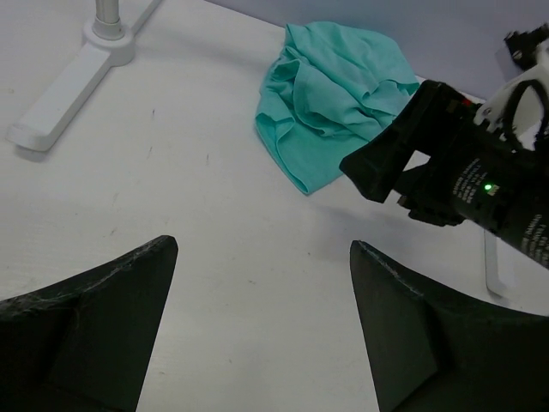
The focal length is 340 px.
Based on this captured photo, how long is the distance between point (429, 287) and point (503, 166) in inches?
7.14

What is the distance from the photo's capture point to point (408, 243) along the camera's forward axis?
44.5 centimetres

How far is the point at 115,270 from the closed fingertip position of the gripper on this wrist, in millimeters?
64

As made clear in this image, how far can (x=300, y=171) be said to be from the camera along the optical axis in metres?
0.436

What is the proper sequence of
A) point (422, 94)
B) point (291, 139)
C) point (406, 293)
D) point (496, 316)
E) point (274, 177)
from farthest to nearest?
1. point (291, 139)
2. point (274, 177)
3. point (422, 94)
4. point (406, 293)
5. point (496, 316)

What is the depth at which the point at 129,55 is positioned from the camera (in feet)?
1.385

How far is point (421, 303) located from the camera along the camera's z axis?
7.9cm

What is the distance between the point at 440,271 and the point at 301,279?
0.203m

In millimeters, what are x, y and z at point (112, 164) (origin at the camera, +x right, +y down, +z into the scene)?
(-171, -47, 354)

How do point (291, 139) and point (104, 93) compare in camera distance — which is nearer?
point (104, 93)

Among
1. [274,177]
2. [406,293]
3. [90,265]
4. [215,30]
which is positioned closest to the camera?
[406,293]

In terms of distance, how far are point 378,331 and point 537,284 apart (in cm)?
53.0

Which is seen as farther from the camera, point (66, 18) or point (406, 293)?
point (66, 18)

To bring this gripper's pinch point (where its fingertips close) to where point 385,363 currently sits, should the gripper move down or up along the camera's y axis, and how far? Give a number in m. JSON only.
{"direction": "down", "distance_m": 0.030}

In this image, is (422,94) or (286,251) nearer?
(422,94)

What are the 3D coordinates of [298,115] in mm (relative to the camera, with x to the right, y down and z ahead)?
(33, -130, 469)

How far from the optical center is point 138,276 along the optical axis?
113mm

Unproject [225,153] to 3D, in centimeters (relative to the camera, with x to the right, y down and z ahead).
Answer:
(-6.0, -6.8, 41.3)

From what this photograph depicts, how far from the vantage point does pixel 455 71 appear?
0.666 m

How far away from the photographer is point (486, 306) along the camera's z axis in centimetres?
7.7

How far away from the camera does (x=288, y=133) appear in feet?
1.516

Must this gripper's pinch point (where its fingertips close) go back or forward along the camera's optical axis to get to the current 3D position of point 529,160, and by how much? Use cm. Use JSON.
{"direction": "forward", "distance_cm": 6.7}

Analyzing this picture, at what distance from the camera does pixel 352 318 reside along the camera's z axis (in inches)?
14.35

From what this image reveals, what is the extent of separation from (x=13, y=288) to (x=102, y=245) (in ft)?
0.242

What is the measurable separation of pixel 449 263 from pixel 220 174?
326 mm

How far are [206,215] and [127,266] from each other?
0.260 m

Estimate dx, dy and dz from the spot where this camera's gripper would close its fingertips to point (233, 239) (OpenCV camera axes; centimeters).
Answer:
(-3.8, 1.5, 21.2)
